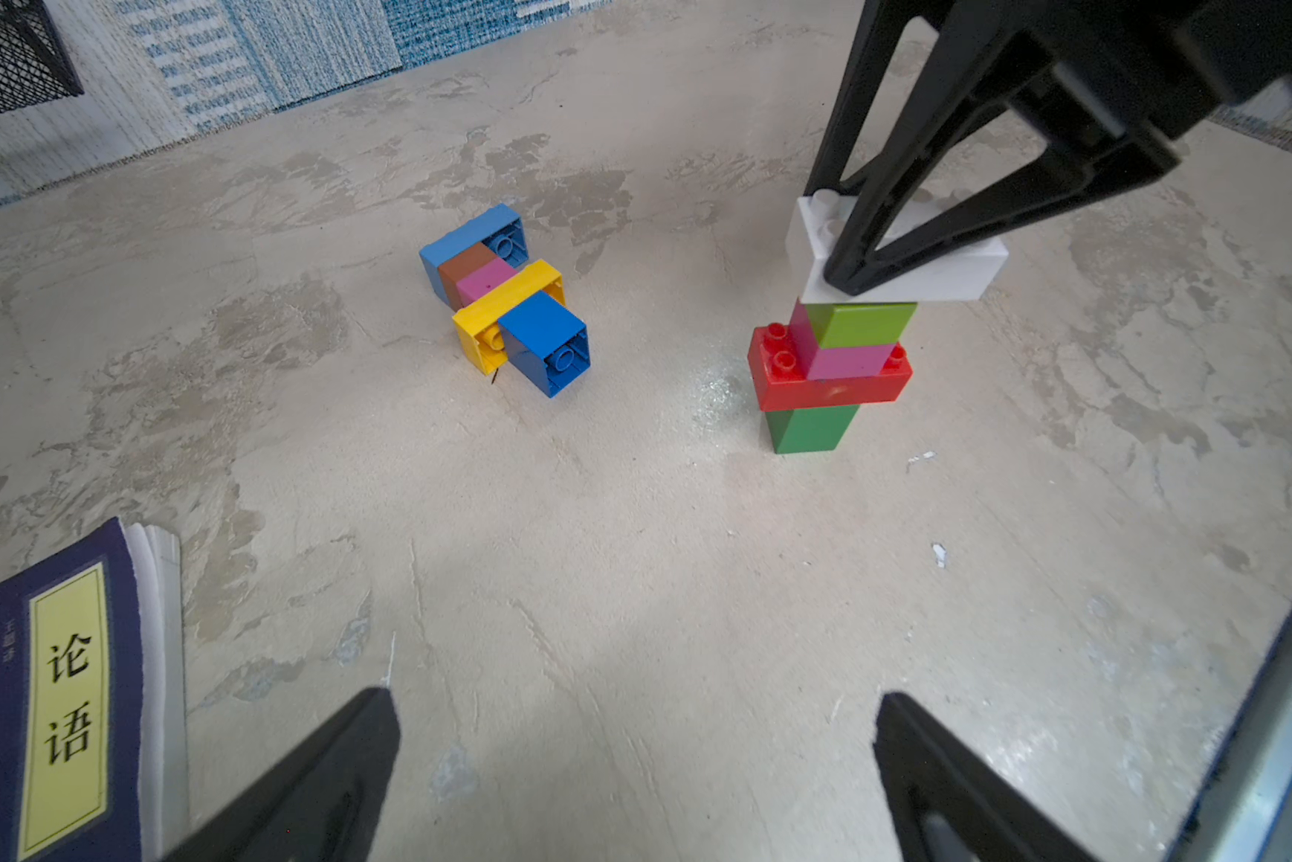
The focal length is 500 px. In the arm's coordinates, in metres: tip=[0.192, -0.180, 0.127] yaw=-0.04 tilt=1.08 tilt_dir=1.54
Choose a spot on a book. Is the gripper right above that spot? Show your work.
Book: pixel (67, 642)
Spot straight below the gripper: (646, 761)
Offset right in the picture ≈ -0.225 m
Offset up in the picture ≈ 0.036 m
Picture right, in the arm's axes = (cos(yaw), sin(yaw)) = (cos(-0.04), sin(-0.04)) = (0.999, -0.040)
Picture up, in the arm's axes = (-sin(yaw), cos(yaw)) = (0.040, 0.999)
Move = offset right * picture right + offset up * picture up = -0.225 * (0.999, -0.040) + 0.036 * (0.040, 0.999) = (-0.223, 0.045) m
Goal = tip + move = (0.192, -0.180) + (-0.223, 0.045) = (-0.031, -0.135) m
Distance to move = sqrt((-0.223)^2 + 0.045^2) = 0.227 m
Lined up (within 0.02 m)? 0.227 >= 0.02, so no
